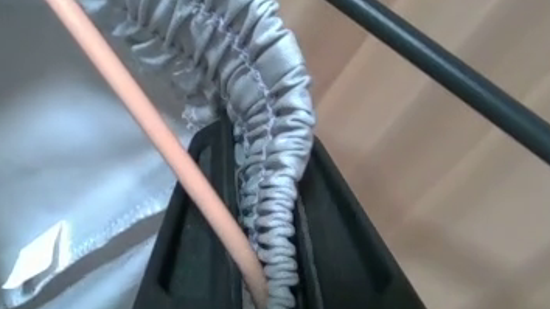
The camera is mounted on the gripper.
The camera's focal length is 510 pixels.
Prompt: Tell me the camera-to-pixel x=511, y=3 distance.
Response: 58.8 centimetres

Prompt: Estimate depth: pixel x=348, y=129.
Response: 72.7 centimetres

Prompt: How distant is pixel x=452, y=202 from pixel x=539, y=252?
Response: 12.1 centimetres

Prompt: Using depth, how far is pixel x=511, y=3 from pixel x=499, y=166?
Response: 20.4 centimetres

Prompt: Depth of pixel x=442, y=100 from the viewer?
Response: 68.1 centimetres

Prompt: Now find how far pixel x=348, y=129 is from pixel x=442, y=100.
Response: 12.5 centimetres

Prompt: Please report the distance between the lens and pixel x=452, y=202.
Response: 72.3 centimetres

